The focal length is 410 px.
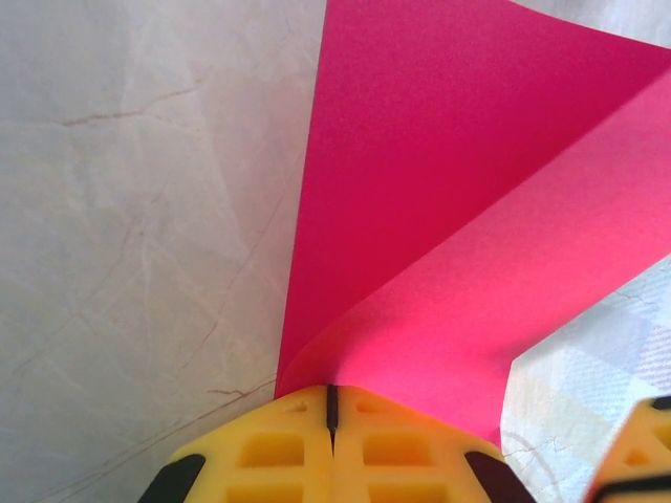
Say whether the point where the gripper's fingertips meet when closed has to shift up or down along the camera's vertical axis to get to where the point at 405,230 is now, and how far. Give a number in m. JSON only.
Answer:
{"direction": "up", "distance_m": 0.040}

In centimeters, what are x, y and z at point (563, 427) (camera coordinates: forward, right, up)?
(21.3, 12.3, -9.1)

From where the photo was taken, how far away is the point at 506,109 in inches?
3.30

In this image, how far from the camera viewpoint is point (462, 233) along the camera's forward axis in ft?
0.299

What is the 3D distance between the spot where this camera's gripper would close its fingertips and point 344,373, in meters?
0.009

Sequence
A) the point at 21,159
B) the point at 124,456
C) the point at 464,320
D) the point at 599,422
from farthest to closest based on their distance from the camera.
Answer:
the point at 599,422
the point at 464,320
the point at 124,456
the point at 21,159

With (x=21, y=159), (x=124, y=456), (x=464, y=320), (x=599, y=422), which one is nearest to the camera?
(x=21, y=159)

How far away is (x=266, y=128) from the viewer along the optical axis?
0.213 ft

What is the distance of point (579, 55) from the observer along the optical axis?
3.44 inches

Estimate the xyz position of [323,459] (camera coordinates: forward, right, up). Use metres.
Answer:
(0.061, -0.001, -0.031)

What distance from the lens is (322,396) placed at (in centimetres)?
8.3

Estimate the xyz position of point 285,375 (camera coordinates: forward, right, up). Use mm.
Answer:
(84, -9, -25)

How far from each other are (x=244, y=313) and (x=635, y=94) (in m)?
0.100

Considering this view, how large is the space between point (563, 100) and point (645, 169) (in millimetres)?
43

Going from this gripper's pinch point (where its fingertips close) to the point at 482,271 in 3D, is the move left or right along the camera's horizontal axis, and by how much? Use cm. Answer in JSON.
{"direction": "right", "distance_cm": 3.7}

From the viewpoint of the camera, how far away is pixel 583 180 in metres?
0.103

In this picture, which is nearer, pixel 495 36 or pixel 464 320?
pixel 495 36

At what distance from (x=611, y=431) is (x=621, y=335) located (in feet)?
0.349

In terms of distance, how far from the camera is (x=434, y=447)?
64 mm

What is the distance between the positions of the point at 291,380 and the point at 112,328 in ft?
0.125

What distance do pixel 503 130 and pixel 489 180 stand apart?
0.42 inches

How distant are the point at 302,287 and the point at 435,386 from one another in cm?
6.1

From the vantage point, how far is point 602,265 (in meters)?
0.135

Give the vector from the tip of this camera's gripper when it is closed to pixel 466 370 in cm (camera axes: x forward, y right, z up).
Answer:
(3.0, 4.0, 0.0)

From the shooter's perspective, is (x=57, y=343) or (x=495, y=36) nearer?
(x=57, y=343)

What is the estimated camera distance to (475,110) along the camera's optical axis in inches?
3.18
